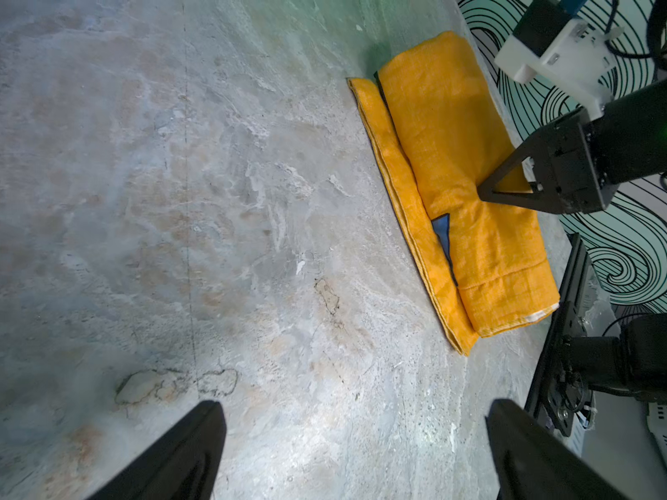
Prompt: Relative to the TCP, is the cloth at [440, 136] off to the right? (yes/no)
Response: yes

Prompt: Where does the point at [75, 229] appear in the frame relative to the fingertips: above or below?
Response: above

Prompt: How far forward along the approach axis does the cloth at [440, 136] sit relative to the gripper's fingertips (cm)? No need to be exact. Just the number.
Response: 25

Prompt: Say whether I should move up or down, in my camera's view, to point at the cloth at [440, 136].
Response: up

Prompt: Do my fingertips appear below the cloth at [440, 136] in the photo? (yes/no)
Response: yes

